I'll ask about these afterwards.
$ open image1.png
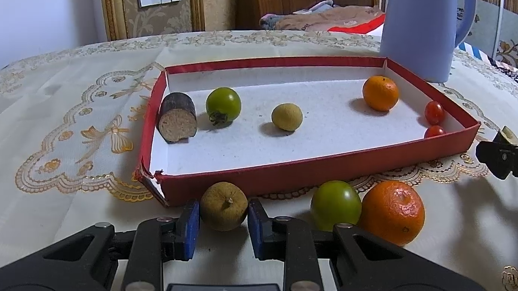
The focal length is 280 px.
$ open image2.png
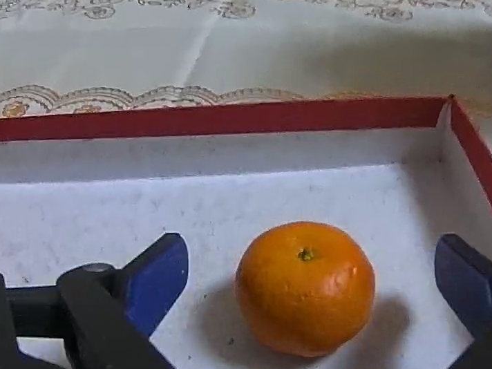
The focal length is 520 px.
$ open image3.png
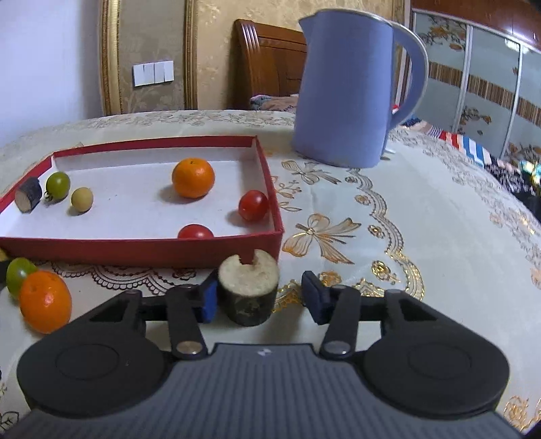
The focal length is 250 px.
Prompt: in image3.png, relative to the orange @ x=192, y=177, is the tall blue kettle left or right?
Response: right

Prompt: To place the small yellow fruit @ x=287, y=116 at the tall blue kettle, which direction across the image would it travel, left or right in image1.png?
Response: right

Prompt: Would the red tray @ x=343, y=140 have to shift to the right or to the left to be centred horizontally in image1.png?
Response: left

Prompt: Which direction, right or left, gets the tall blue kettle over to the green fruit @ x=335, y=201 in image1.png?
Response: left

